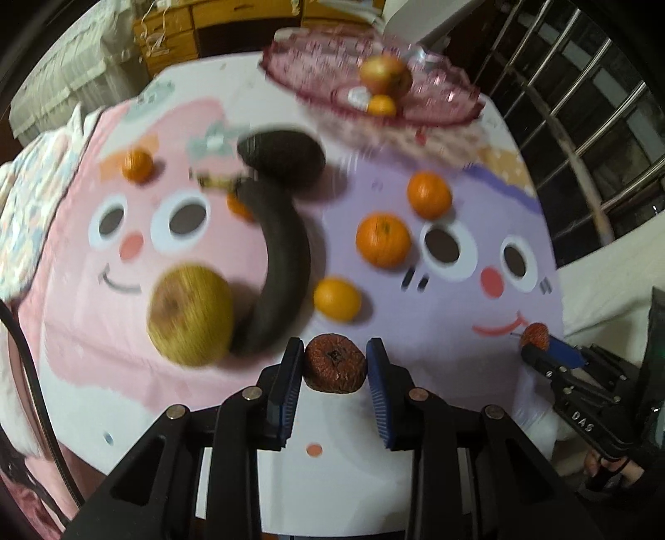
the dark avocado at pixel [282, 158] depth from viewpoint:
17.5 cm.
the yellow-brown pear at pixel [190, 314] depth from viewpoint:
13.2 cm.
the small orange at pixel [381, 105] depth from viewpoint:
23.9 cm.
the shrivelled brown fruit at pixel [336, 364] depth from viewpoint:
11.1 cm.
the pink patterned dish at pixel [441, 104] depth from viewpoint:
25.5 cm.
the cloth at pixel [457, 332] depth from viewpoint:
20.4 cm.
